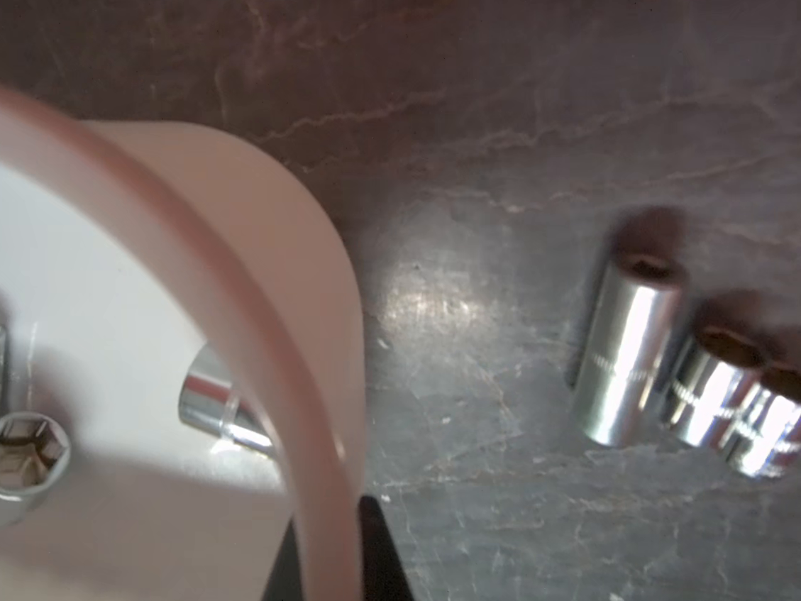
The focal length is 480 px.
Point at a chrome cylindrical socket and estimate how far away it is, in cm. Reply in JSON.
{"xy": [643, 280], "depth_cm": 11.0}
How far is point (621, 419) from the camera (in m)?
0.13
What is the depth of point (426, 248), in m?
0.13
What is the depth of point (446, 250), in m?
0.13
